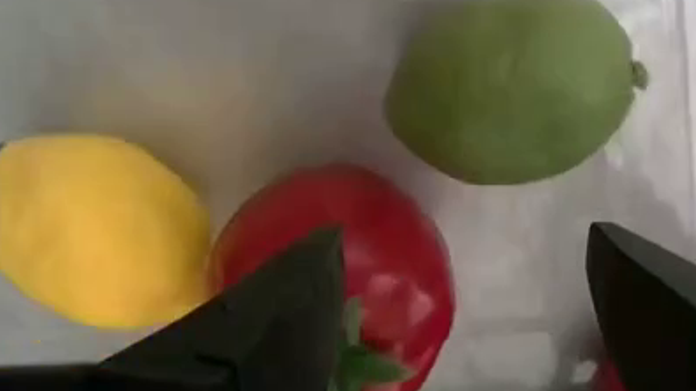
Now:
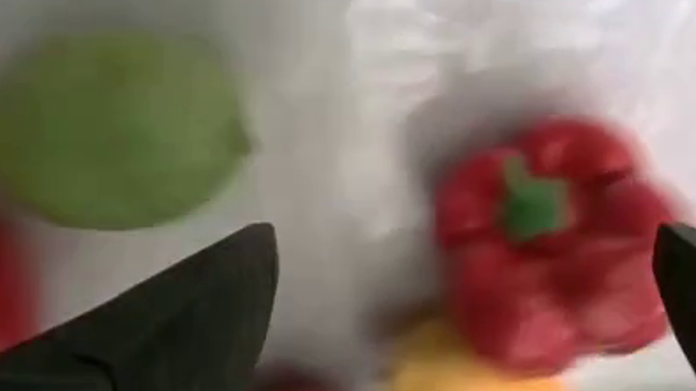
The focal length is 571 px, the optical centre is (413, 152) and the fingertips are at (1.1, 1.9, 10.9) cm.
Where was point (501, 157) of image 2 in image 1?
out of view
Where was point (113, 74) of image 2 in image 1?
[520, 23]
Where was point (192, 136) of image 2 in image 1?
[597, 74]
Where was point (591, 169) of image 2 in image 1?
out of view
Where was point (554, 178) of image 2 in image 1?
out of view
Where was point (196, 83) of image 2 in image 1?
[592, 21]
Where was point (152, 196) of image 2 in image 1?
[561, 141]
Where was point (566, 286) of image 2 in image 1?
out of view
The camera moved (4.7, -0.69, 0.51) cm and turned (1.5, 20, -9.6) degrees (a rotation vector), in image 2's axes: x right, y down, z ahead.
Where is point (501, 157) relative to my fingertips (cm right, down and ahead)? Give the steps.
Same point in image 1: out of view, so can't triangulate
Depth ~ 17.4 cm
Right of the camera = (x - centre x) * depth / focal length = (501 - 413) * 17.4 / 571 = 2.7 cm
Down from the camera = (y - centre y) * depth / focal length = (157 - 152) * 17.4 / 571 = 0.2 cm
Offset = (right, down, depth) - fingertips = (2.7, 0.2, 17.4) - (1.1, 1.9, 10.9) = (1.6, -1.7, 6.5) cm
Between the fingers? no
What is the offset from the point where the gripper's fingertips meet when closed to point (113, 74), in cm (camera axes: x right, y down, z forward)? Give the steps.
Same point in image 1: (520, 23)
Lens distortion: small
With the camera's turn undone = (520, 23) rotated by (-1.5, -20, 9.6) degrees = (338, 43)
Parallax in x = 338 - 113 = 225 px
Pixels from centre = 338 - 413 = -75 px
Depth = (focal length * move right - pixels from centre * move ahead) / parallax = (571 * 4.7 - (-75) * 0.51) / 225 = (2683.7 - (-38.25)) / 225 = 2721.95 / 225 = 12.1 cm
Right of the camera = (x - centre x) * depth / focal length = (113 - 413) * 12.1 / 571 = -6.4 cm
Down from the camera = (y - centre y) * depth / focal length = (74 - 152) * 12.1 / 571 = -1.7 cm
Offset = (right, down, depth) - fingertips = (-6.4, -1.7, 12.1) - (1.1, 1.9, 10.9) = (-7.5, -3.6, 1.2) cm
Between the fingers? no
